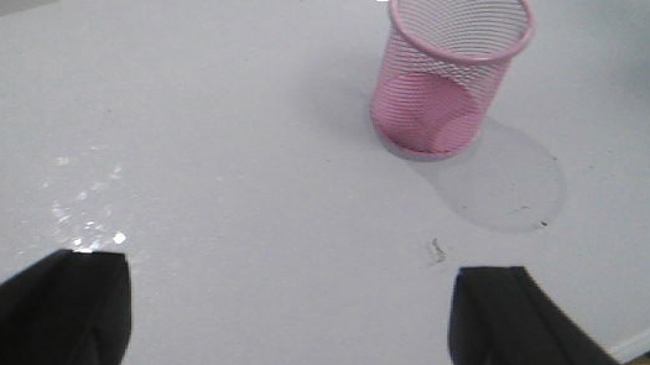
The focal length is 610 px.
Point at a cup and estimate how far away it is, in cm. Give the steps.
Pixel: (461, 24)
Opposite edges: (391, 32), (495, 90)
Size in the image = √((495 - 391)² + (90 - 32)²) = 119 px
True size ≈ 7.6 cm
Distance = focal length × true size / size in the image = 610 × 7.6 / 119 = 39.0 cm
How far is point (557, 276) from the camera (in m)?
0.381
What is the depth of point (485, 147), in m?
0.439
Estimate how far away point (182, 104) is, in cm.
45.2
